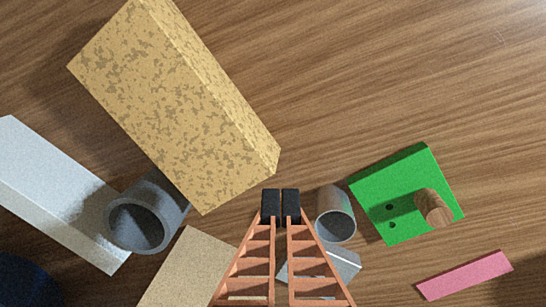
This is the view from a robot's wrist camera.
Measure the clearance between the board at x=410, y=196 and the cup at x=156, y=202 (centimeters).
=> 13.6
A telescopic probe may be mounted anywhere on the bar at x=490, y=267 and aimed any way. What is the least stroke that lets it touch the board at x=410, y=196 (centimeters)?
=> 5.8
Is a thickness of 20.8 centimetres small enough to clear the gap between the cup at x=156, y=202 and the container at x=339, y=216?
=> no
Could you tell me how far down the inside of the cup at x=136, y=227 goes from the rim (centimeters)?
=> 5.2
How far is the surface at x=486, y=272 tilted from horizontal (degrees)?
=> 0
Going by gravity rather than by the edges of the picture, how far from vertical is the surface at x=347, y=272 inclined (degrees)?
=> 90
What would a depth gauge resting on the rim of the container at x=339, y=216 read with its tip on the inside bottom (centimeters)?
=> 3.4
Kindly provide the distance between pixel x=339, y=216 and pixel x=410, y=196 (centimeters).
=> 5.9
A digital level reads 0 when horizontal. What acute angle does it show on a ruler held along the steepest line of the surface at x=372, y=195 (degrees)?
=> 0
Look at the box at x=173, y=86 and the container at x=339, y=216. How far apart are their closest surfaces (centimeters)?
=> 4.9
